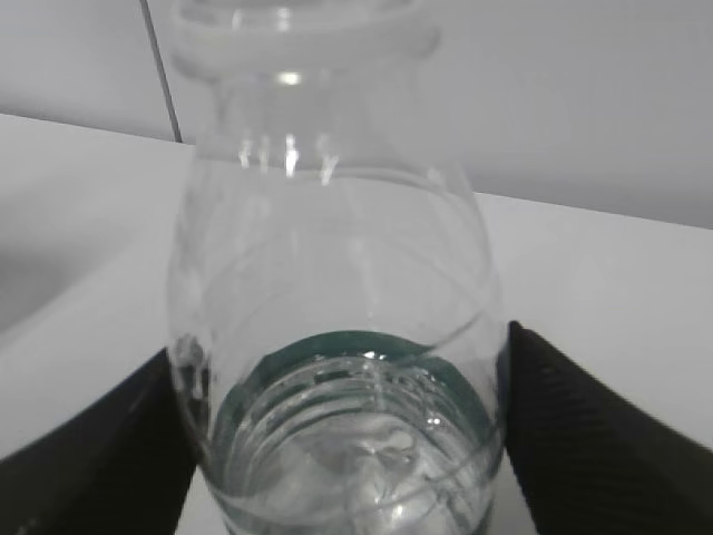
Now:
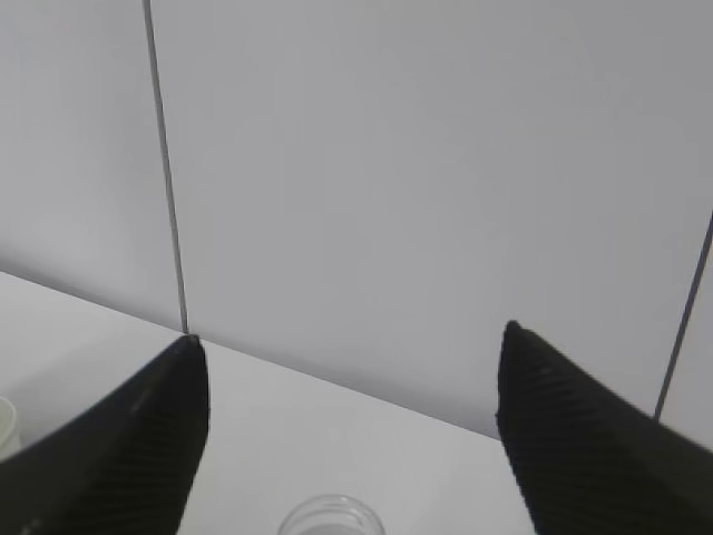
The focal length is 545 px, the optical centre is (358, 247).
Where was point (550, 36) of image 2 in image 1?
out of view
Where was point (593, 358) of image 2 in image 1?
[683, 72]
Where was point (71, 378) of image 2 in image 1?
[51, 187]
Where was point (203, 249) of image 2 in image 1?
[182, 27]
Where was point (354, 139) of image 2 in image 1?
out of view
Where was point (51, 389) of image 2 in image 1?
[28, 197]
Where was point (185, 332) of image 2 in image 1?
[180, 146]
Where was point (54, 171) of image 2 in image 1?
out of view
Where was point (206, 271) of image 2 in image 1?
[190, 58]
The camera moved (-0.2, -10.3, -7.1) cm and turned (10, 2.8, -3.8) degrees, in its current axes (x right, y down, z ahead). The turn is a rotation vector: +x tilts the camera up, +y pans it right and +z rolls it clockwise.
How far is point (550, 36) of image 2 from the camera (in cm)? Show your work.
In image 1: out of view, so can't triangulate
Depth by eye ≈ 31.2 cm
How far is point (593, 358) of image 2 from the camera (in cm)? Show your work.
In image 1: (683, 72)
Lens distortion: small
With the camera's turn undone = (683, 72) rotated by (-10, -2.8, 3.8) degrees = (644, 195)
Shift in y = 195 - 358 = -163 px
Pixels from centre = 195 - 247 = -52 px
Depth = (focal length × move down - pixels from centre × move ahead) / shift = (545 × (-10.3) - (-52) × (-7.1)) / (-163) = (-5613.5 - 369.2) / (-163) = -5982.7 / (-163) = 36.7 cm
